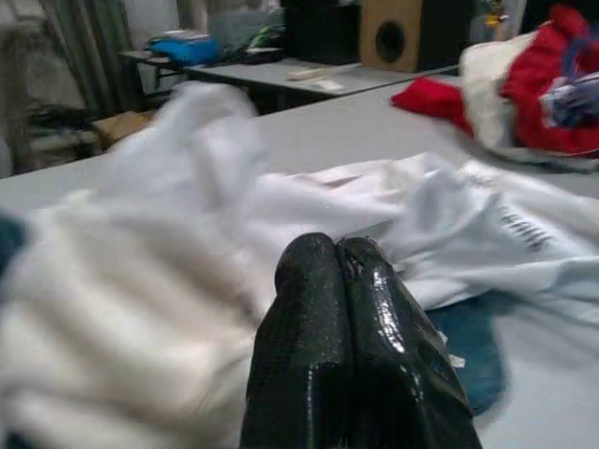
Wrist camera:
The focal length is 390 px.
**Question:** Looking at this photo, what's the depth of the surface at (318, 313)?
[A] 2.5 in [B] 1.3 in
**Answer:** A

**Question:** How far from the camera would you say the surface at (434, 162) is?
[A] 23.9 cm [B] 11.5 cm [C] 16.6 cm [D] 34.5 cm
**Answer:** A

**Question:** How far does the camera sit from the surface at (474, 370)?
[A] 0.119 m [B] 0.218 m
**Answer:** B

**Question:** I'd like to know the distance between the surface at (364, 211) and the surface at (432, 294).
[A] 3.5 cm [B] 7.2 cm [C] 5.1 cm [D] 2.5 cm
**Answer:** B

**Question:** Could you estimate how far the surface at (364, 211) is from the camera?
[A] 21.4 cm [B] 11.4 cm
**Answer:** A

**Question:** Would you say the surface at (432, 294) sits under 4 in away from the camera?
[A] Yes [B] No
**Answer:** B

